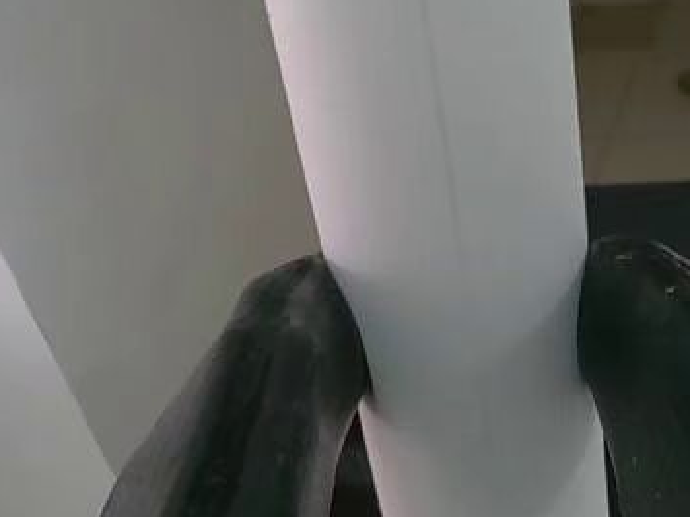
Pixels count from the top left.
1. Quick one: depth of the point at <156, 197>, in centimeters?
87.8 centimeters
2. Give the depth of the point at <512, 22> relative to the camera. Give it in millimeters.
75 millimeters
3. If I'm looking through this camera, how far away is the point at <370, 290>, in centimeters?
8.7 centimeters
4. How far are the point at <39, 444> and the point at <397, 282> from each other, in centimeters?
85.5 centimeters
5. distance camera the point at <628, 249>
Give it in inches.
3.4 inches
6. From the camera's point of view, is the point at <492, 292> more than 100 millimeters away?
no
